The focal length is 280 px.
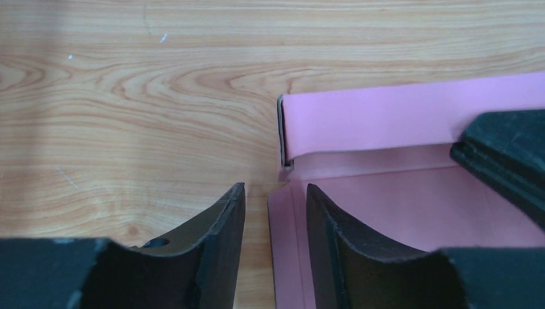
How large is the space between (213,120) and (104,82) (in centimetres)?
7.9

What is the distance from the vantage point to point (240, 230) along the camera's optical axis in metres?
0.125

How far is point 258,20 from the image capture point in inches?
7.61

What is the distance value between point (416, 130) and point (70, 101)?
8.11 inches

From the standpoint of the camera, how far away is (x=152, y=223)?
6.52 inches

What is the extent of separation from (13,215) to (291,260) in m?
0.170

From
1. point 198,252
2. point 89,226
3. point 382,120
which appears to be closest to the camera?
point 198,252

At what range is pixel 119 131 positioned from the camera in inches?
6.98

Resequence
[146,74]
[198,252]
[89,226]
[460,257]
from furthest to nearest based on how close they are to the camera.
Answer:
[146,74] > [89,226] > [198,252] > [460,257]

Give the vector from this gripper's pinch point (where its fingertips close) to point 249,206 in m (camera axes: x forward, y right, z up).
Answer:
(0.018, -0.015, -0.013)

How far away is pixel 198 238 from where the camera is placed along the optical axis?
0.253 ft

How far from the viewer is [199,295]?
2.41 inches

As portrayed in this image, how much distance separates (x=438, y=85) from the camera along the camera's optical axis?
95 mm

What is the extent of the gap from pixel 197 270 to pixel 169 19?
190mm

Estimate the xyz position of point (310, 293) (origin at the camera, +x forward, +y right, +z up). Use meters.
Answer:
(0.157, 0.018, -0.077)

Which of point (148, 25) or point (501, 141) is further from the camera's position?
point (148, 25)

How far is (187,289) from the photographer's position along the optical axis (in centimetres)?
5.5

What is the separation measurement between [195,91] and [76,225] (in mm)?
109

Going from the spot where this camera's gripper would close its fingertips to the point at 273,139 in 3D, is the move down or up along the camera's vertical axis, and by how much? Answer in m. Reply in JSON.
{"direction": "up", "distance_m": 0.028}

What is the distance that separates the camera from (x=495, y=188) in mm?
90

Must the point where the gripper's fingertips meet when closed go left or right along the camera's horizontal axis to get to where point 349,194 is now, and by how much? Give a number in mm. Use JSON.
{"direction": "right", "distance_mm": 45}

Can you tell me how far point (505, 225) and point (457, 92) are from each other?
0.389ft

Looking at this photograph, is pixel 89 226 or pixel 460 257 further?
pixel 89 226

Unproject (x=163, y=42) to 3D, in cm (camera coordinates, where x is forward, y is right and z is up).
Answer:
(19.0, -7.8, 7.9)

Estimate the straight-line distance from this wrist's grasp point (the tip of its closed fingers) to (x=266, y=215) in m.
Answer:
0.025

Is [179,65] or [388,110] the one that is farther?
[179,65]

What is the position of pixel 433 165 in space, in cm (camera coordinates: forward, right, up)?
(17.0, 9.6, -0.5)
